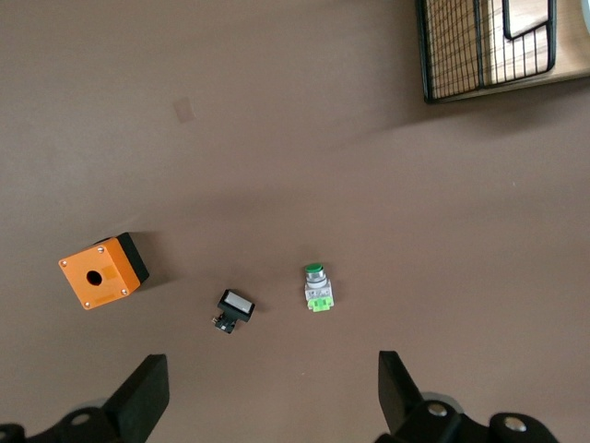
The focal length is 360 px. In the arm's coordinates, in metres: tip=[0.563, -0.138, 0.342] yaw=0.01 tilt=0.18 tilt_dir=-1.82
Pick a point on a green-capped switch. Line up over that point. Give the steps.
Green-capped switch: pixel (317, 287)
Going straight down, the gripper lands at: (301, 204)
Offset right in the image ≈ 0.022 m
Offset up in the image ≈ -0.114 m
Image right, in the arm's axes = (cos(yaw), sin(yaw)) = (cos(0.01), sin(0.01)) = (1.000, 0.010)
Image up, in the arm's axes = (-sin(yaw), cos(yaw)) = (-0.010, 1.000)
Move = offset right × image right + offset up × image up = 0.022 × (1.000, 0.010) + (-0.114) × (-0.010, 1.000) = (0.023, -0.114) m
New position = tip + move = (0.563, -0.138) + (0.023, -0.114) = (0.586, -0.252) m
Length of the move = √(0.023² + (-0.114)²) = 0.116 m
Already lined up (within 0.02 m)? 0.116 ≥ 0.02, so no
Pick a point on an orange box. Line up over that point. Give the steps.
Orange box: pixel (100, 272)
Going straight down, the gripper lands at: (301, 204)
Offset right in the image ≈ -0.267 m
Offset up in the image ≈ -0.076 m
Image right, in the arm's axes = (cos(yaw), sin(yaw)) = (cos(0.01), sin(0.01)) = (1.000, 0.010)
Image up, in the arm's axes = (-sin(yaw), cos(yaw)) = (-0.010, 1.000)
Move = offset right × image right + offset up × image up = -0.267 × (1.000, 0.010) + (-0.076) × (-0.010, 1.000) = (-0.266, -0.079) m
New position = tip + move = (0.563, -0.138) + (-0.266, -0.079) = (0.297, -0.217) m
Length of the move = √((-0.266)² + (-0.079)²) = 0.277 m
Already lined up (within 0.02 m)? 0.277 ≥ 0.02, so no
